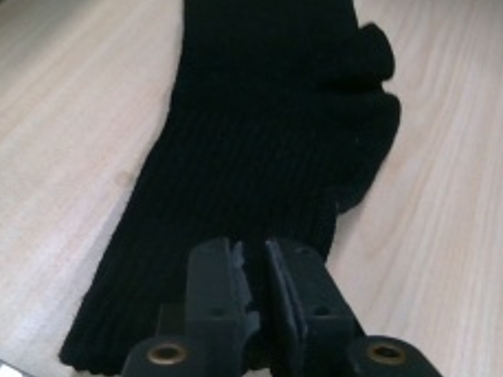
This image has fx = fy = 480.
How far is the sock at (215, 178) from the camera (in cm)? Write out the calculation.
True span ≈ 6.2 cm
Opposite edges: (149, 155), (334, 219)
Apparent span = √((334 − 149)² + (219 − 155)²) = 196 px
Depth = focal length × true span / apparent span = 480 × 6.2 / 196 = 15.2 cm
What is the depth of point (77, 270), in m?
0.131
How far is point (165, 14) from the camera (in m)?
0.192
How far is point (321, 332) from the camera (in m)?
0.073
